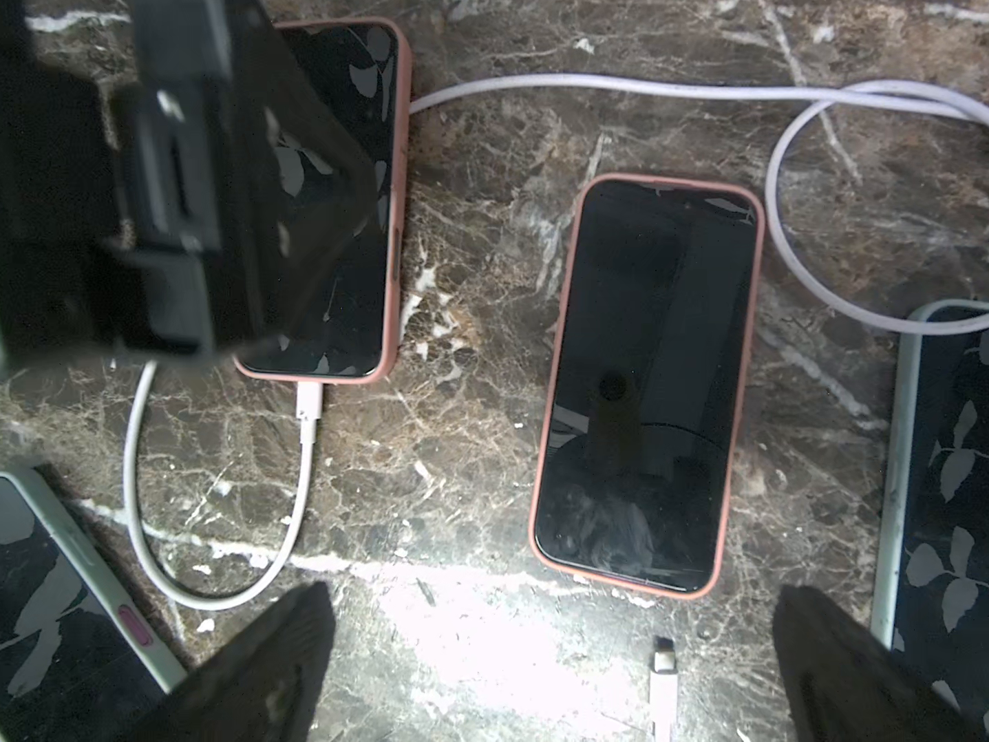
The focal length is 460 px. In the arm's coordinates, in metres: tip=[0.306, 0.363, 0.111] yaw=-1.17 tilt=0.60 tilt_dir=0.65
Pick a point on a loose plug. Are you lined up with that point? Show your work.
Loose plug: at (663, 665)
Going straight down, the gripper lands at: (585, 507)
Error right in the image ≈ 0.030 m
Error up in the image ≈ -0.056 m
Image right, in the arm's axes = (cos(yaw), sin(yaw)) = (cos(-1.17), sin(-1.17)) = (0.390, -0.921)
Image up, in the arm's axes = (-sin(yaw), cos(yaw)) = (0.921, 0.390)
Move = error right * image right + error up * image up = 0.030 * (0.390, -0.921) + (-0.056) * (0.921, 0.390) = (-0.040, -0.049) m
Goal = tip + move = (0.306, 0.363) + (-0.040, -0.049) = (0.266, 0.314) m
Length of the move = sqrt((-0.040)^2 + (-0.049)^2) = 0.063 m
Lined up (within 0.02 m)? 0.063 >= 0.02, so no
